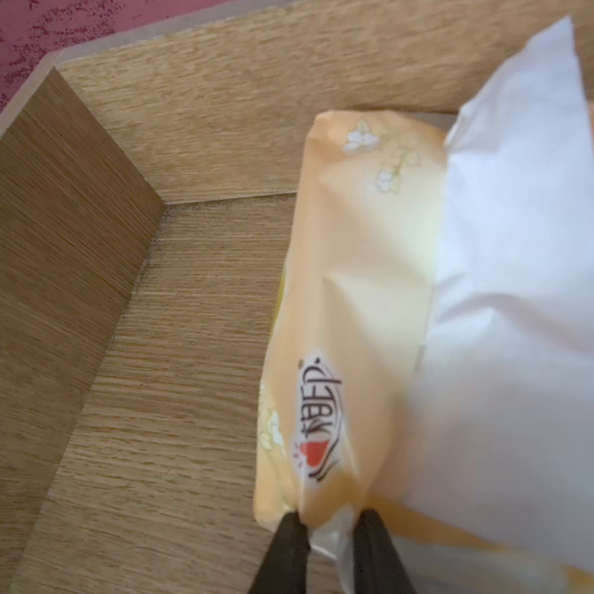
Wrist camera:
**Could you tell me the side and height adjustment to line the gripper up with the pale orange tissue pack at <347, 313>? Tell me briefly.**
5 millimeters right and 43 millimeters up, roughly.

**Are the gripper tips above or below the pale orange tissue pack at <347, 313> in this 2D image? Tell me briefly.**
In the 2D image, the gripper tips are below the pale orange tissue pack at <347, 313>.

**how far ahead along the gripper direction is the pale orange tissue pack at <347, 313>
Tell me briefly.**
Still 29 millimeters.

